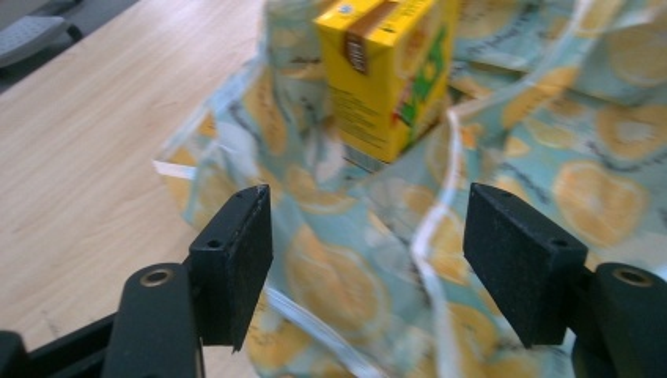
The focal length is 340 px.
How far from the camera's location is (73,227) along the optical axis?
252 mm

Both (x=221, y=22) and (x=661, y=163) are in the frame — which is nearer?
(x=661, y=163)

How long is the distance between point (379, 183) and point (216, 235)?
0.152 metres

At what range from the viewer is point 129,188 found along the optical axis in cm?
26.2

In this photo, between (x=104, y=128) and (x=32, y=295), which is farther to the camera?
(x=104, y=128)

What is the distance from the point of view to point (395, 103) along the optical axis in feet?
0.558

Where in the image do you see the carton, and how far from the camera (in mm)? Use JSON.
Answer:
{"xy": [386, 81], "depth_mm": 154}

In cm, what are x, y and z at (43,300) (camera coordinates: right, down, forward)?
(-19.3, 7.4, 22.5)

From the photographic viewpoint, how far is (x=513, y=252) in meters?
0.080

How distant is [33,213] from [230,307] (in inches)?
11.37

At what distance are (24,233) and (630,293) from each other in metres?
0.347

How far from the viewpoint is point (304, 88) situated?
0.733 ft

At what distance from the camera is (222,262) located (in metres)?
0.067

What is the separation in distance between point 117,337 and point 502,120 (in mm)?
222

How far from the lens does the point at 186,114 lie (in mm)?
294

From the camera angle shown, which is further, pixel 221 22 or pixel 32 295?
pixel 221 22

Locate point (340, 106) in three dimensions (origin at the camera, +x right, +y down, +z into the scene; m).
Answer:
(0.004, -0.046, 0.190)

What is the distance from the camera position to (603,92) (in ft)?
0.648

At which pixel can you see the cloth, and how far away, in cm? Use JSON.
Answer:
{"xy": [552, 158], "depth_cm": 20.4}
